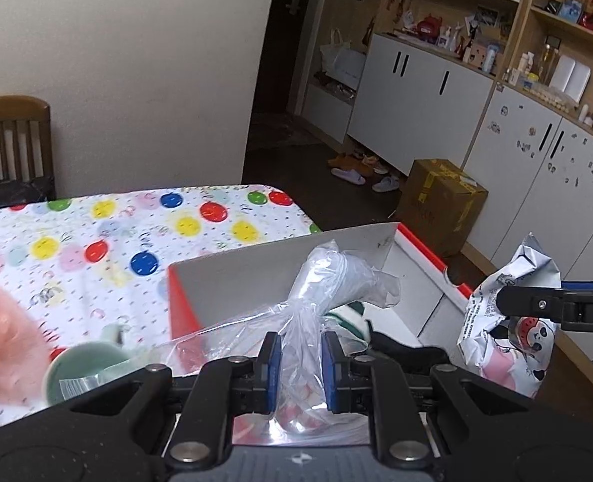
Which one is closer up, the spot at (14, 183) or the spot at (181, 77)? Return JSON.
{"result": "spot at (14, 183)"}
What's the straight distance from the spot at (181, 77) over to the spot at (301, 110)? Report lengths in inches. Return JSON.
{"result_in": 79.3}
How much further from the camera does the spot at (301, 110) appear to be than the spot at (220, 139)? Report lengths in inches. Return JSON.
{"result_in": 65.7}
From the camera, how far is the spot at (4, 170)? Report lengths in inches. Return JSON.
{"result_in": 34.4}
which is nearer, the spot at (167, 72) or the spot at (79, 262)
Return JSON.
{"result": "spot at (79, 262)"}
